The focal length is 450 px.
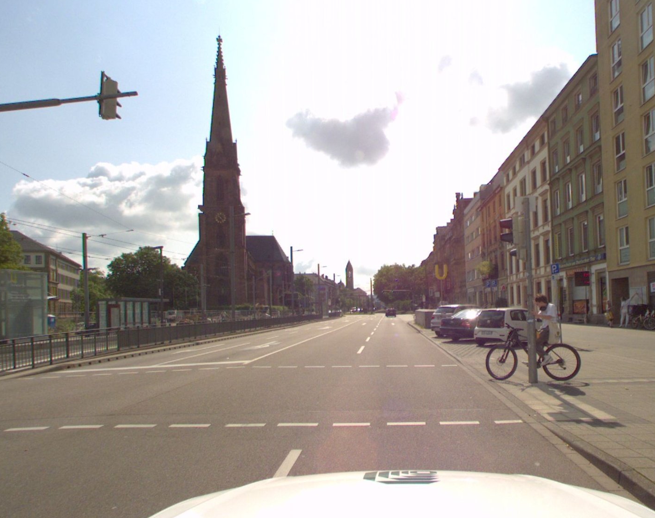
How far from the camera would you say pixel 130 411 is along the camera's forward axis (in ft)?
22.8

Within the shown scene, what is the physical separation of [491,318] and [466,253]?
201 ft

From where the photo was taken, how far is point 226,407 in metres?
6.88

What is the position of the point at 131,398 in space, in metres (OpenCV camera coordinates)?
(-3.27, 2.39, 8.15)

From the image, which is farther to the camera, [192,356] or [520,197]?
[192,356]

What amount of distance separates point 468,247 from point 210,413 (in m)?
70.9

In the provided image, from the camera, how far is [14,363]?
554 inches

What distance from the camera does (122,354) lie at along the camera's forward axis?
1864cm

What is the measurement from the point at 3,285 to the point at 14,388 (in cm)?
2058

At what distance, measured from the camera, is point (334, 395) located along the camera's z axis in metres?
7.56

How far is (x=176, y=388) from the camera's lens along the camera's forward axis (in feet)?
29.5

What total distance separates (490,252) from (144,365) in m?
49.6

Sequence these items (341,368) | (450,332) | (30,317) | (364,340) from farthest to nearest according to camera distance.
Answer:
(30,317)
(364,340)
(450,332)
(341,368)

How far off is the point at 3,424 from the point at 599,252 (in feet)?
98.9

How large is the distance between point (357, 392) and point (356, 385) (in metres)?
0.68

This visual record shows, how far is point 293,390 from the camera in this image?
8.15 meters

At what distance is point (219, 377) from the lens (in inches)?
405

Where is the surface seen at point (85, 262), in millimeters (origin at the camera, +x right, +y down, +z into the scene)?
(-16541, 435, 34704)

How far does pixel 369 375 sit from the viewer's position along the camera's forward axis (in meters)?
9.86

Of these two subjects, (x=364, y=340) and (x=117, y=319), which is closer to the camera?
(x=364, y=340)

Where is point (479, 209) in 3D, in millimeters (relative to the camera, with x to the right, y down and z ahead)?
(21721, -6877, 61801)

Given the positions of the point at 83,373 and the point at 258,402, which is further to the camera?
the point at 83,373

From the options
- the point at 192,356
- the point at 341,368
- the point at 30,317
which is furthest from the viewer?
the point at 30,317
